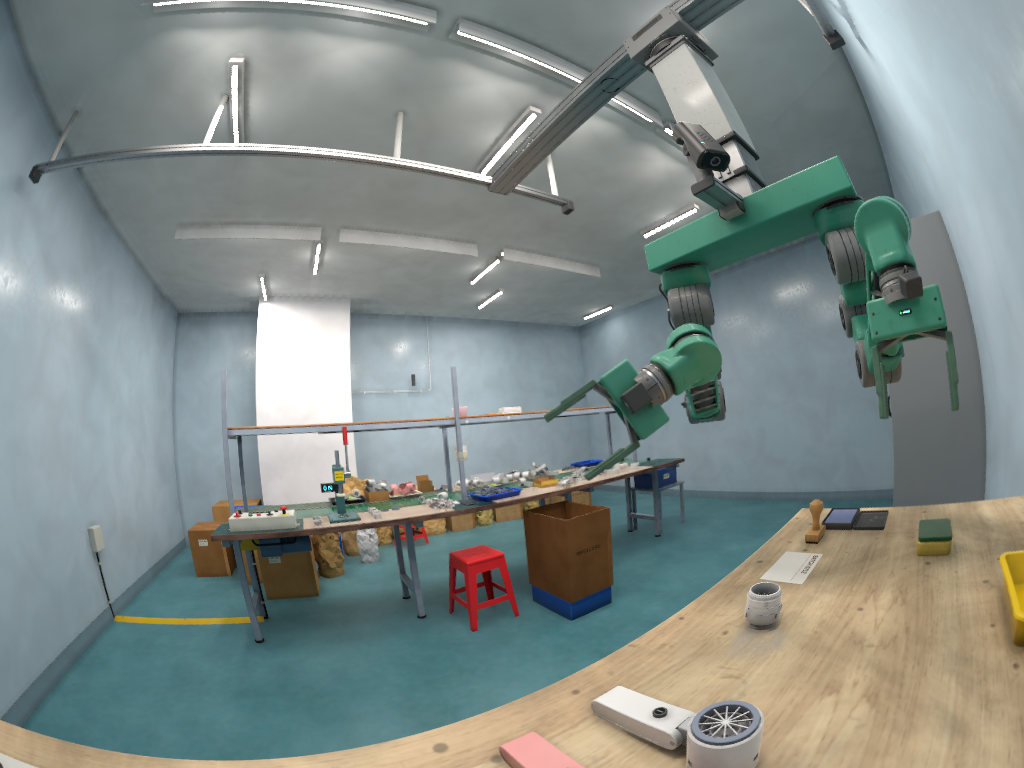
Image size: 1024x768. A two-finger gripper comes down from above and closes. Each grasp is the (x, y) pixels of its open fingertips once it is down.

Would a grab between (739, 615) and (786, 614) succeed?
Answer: Yes

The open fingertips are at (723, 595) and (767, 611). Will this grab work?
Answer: No

